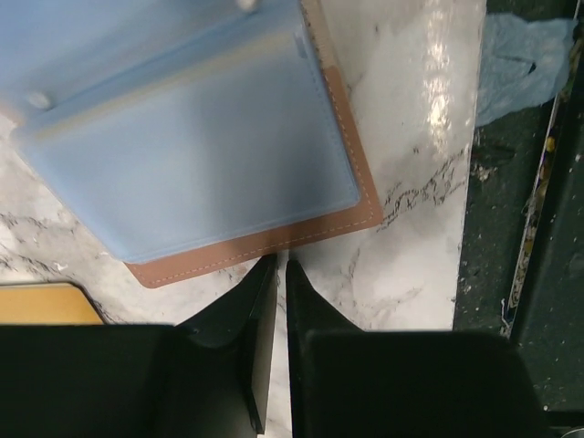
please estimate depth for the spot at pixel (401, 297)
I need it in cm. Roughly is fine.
Roughly 16 cm
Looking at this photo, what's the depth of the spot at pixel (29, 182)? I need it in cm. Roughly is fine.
Roughly 13 cm
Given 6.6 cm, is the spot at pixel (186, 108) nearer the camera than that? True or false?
False
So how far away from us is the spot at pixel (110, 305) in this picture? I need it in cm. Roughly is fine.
Roughly 18 cm
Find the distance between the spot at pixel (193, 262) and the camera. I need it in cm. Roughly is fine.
Roughly 15 cm
